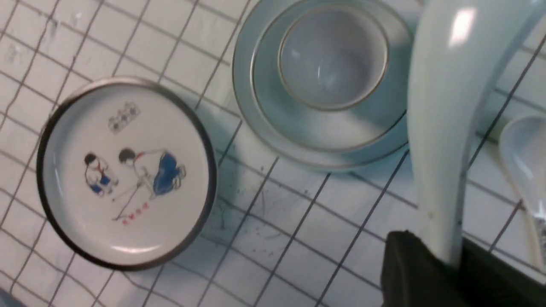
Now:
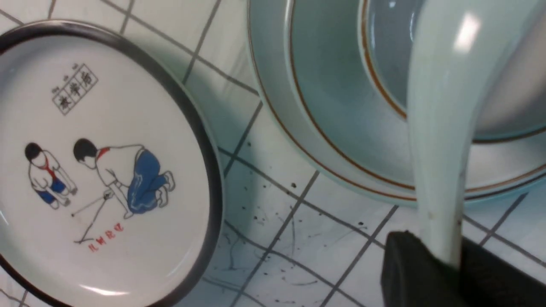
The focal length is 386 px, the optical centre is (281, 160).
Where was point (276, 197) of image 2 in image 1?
[251, 177]
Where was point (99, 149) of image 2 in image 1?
[136, 154]
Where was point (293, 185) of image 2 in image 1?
[262, 168]
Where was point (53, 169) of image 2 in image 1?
[103, 169]
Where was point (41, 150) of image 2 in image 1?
[96, 157]
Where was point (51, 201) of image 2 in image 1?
[99, 191]
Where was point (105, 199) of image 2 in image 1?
[137, 187]
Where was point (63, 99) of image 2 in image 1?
[115, 124]
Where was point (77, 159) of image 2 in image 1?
[121, 161]
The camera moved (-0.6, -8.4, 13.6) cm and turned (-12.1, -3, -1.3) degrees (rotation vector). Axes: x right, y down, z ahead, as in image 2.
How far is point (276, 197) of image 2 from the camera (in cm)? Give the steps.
Same point in image 1: (251, 177)
Lens distortion: small
Corrected for the turn = (251, 177) rotated by (12.1, 3, 1.3) degrees = (272, 94)
Parallax in y = 94 − 197 = -103 px
Pixels from centre = 94 − 160 = -66 px
Depth = (focal length × move down − pixels from centre × move ahead) / parallax = (386 × (-8.4) − (-66) × 13.6) / (-103) = (-3242.4 − (-897.6)) / (-103) = -2344.8 / (-103) = 22.8 cm
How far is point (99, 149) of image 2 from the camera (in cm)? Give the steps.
Same point in image 1: (136, 154)
Lens distortion: small
Corrected for the turn = (136, 154) rotated by (12.1, 3, 1.3) degrees = (156, 69)
Parallax in y = 69 − 149 = -80 px
Pixels from centre = 69 − 160 = -91 px
Depth = (focal length × move down − pixels from centre × move ahead) / parallax = (386 × (-8.4) − (-91) × 13.6) / (-80) = (-3242.4 − (-1237.6)) / (-80) = -2004.8 / (-80) = 25.1 cm
